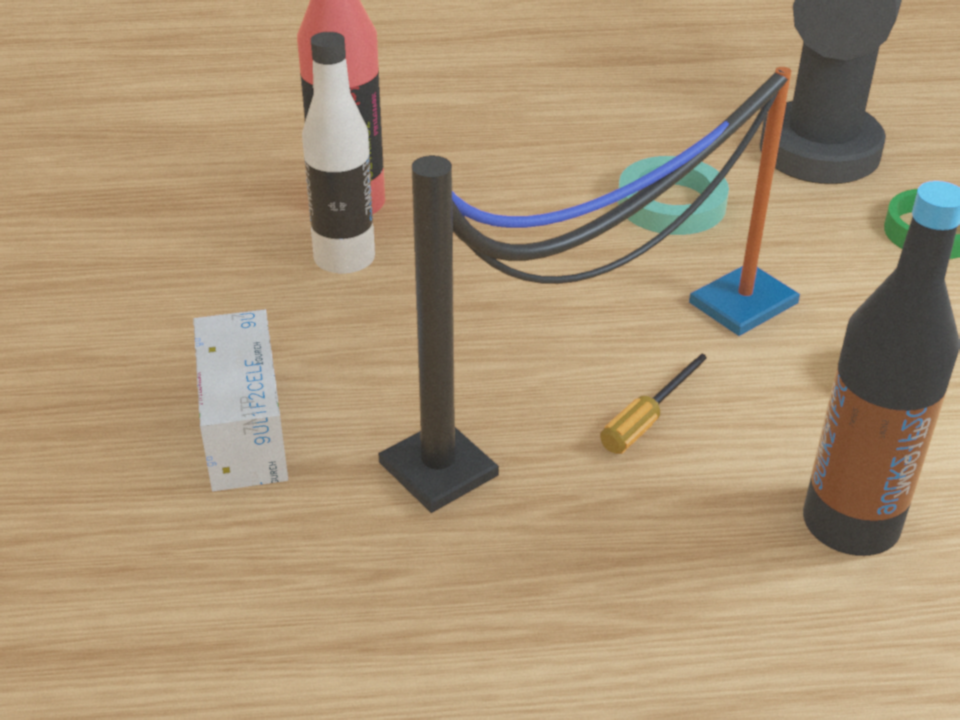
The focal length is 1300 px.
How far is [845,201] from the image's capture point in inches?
53.52

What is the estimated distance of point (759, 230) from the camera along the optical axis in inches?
45.78

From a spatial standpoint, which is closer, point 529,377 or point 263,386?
point 263,386

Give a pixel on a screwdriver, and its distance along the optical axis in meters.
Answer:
[641, 413], 1.073 meters

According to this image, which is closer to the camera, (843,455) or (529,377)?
(843,455)

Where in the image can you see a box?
[238, 401]

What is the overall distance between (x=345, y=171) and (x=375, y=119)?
0.112m

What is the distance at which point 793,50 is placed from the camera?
1.617 metres

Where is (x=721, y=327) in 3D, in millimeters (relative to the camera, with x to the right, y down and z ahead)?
(222, -30, 1199)

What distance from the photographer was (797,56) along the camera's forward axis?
1605mm

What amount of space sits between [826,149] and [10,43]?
997 millimetres

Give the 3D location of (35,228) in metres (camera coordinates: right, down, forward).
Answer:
(-0.449, -0.133, 1.315)

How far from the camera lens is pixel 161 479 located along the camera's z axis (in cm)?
104.7

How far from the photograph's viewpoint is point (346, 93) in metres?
1.159

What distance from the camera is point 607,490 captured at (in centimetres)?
104.0

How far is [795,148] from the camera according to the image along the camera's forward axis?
137.3 centimetres

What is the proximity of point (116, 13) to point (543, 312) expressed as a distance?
2.680 feet

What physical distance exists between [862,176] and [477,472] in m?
0.609

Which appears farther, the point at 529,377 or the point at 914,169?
the point at 914,169
